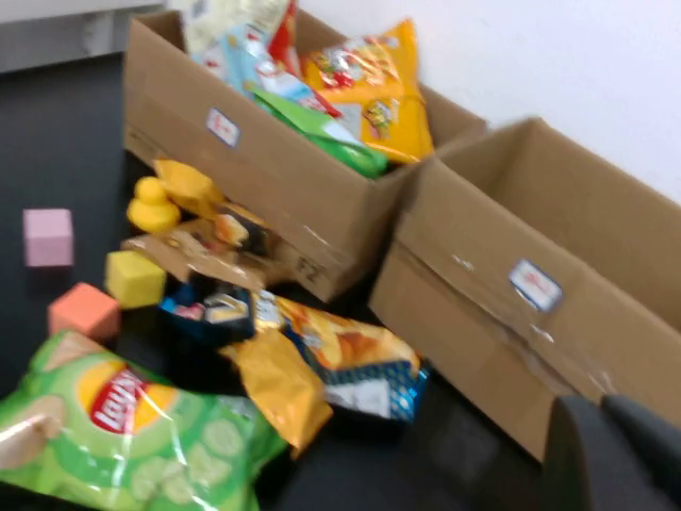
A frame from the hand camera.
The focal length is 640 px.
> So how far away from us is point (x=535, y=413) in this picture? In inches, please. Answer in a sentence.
Point (x=535, y=413) is at a depth of 20.0 inches.
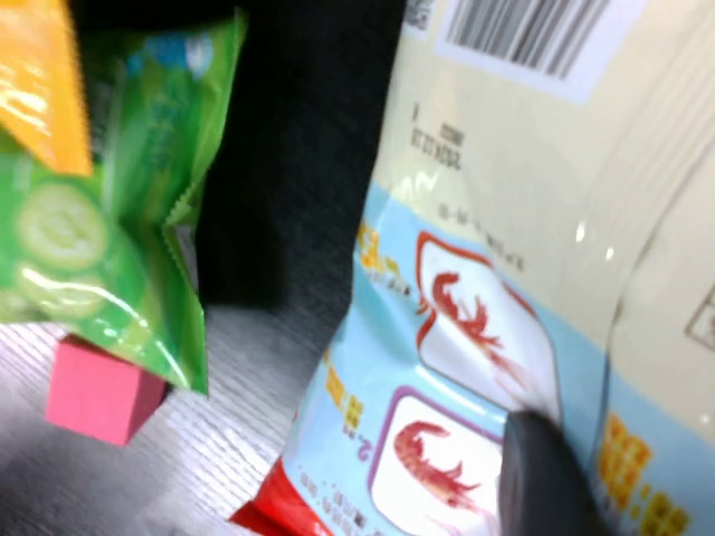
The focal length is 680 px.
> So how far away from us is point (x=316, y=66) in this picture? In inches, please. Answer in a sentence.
Point (x=316, y=66) is at a depth of 9.2 inches.
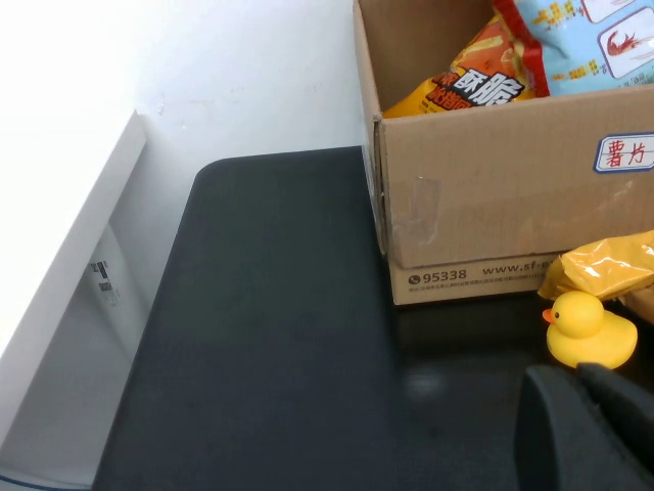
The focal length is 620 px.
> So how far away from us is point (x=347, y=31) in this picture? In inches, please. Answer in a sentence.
Point (x=347, y=31) is at a depth of 22.9 inches.
